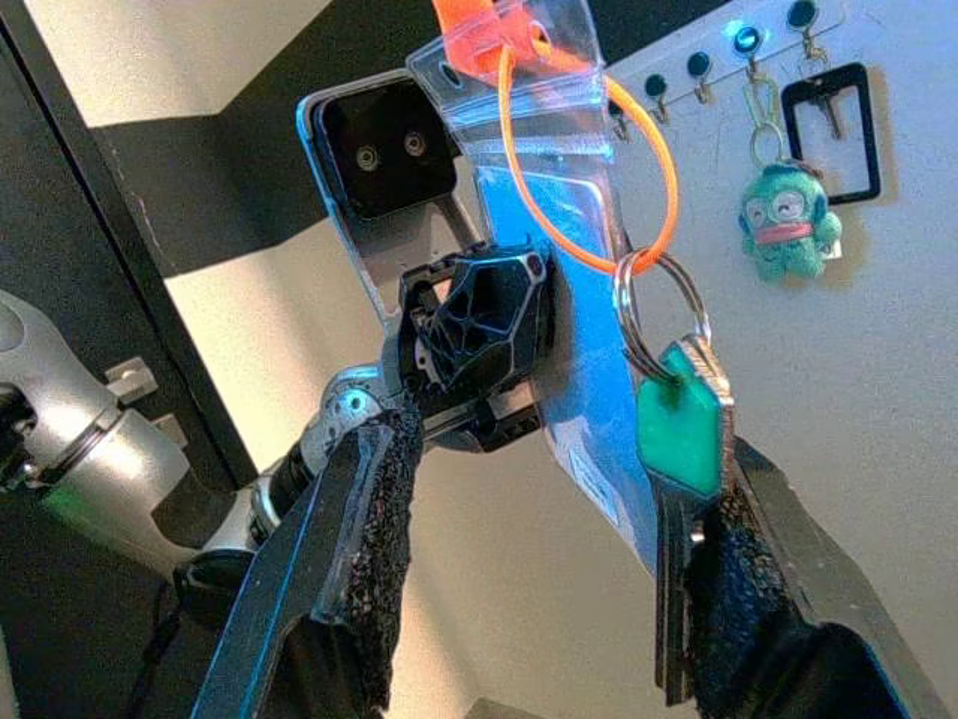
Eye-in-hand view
Q1. Which one is less deep in the scene, the green plush toy at x=780, y=222 or the keys at x=681, y=451?
A1. The keys

Q2. Sanity check: how long is the green plush toy at x=780, y=222 really? Round it. Don't use digits.
A2. Ten centimetres

